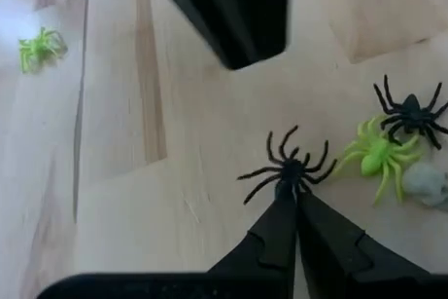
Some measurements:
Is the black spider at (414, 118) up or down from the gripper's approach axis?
up
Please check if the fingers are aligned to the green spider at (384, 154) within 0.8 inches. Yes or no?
no
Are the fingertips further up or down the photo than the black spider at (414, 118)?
down
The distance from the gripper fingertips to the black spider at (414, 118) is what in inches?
about 2.1 inches
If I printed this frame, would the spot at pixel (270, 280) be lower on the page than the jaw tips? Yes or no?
yes
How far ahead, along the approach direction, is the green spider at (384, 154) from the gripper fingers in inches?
about 0.2 inches
